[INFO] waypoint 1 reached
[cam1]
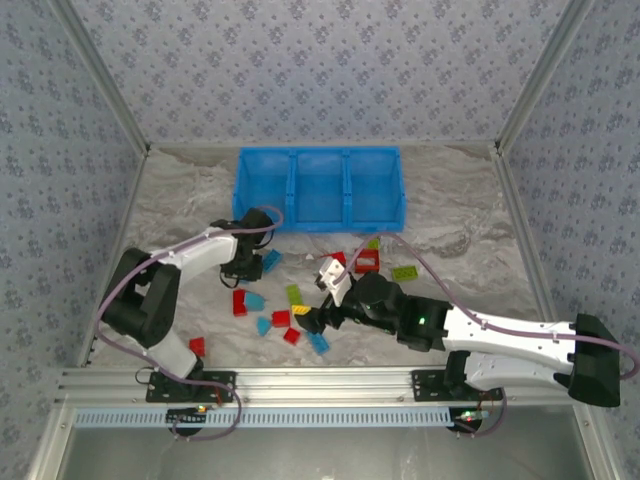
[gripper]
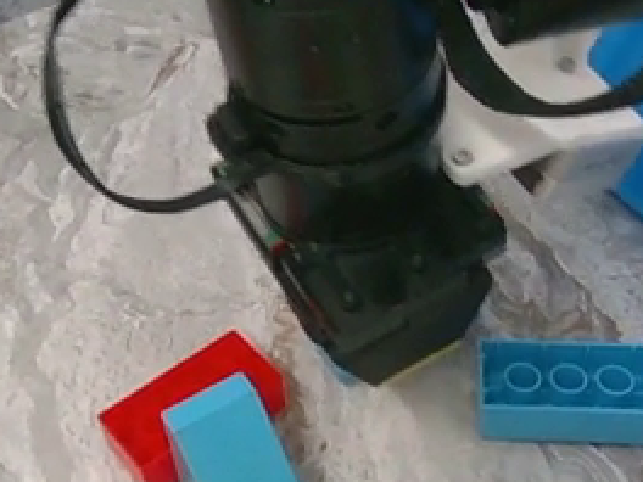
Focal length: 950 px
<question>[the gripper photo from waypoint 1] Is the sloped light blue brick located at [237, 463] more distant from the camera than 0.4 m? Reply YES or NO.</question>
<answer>NO</answer>
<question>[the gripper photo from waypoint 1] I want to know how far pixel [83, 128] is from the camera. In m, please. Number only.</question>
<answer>0.510</answer>
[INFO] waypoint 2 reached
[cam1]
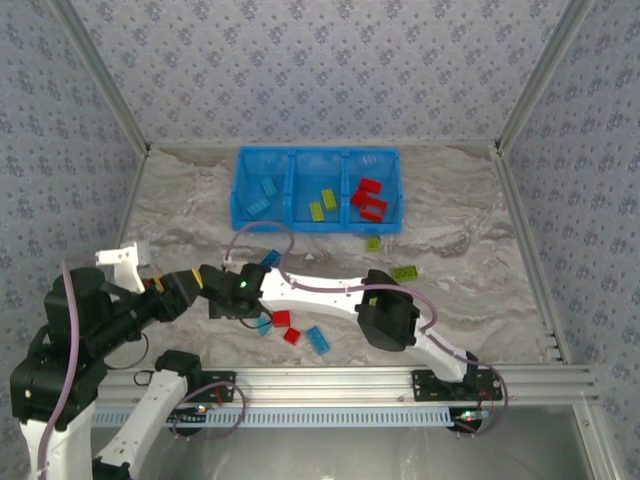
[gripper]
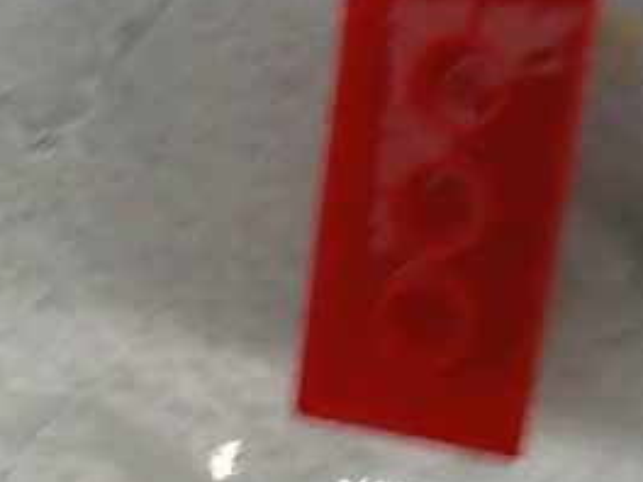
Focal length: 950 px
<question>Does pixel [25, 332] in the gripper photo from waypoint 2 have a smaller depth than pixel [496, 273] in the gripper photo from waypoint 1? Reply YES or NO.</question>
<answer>YES</answer>
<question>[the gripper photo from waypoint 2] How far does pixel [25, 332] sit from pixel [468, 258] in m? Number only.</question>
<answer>0.086</answer>
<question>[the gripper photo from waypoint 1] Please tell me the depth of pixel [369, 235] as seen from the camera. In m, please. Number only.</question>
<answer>0.278</answer>
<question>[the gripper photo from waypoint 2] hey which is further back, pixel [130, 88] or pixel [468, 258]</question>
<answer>pixel [130, 88]</answer>
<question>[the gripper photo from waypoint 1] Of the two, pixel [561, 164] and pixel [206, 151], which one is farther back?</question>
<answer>pixel [206, 151]</answer>
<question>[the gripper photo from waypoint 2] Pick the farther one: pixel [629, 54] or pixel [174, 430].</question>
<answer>pixel [174, 430]</answer>
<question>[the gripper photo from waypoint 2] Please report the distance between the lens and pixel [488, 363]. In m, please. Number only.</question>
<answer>0.127</answer>
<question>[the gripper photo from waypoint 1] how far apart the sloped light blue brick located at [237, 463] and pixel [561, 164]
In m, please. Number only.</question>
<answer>0.141</answer>
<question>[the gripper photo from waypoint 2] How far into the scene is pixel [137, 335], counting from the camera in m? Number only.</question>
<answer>0.163</answer>
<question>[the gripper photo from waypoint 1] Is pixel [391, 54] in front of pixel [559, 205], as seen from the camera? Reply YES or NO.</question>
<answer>YES</answer>
